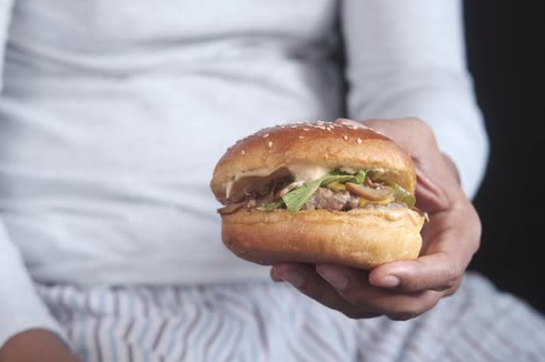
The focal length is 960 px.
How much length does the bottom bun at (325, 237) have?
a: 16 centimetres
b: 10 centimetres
b: 10 centimetres
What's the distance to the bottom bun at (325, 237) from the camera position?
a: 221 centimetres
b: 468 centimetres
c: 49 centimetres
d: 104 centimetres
c: 49 centimetres
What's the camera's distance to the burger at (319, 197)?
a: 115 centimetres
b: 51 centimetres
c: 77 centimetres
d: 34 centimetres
b: 51 centimetres
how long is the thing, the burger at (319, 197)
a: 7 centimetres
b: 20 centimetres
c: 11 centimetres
c: 11 centimetres
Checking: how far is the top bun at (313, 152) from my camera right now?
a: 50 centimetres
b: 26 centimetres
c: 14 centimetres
a: 50 centimetres
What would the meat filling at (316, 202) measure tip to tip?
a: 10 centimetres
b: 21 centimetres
a: 10 centimetres
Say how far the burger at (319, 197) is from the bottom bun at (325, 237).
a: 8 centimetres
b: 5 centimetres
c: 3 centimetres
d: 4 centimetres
c: 3 centimetres
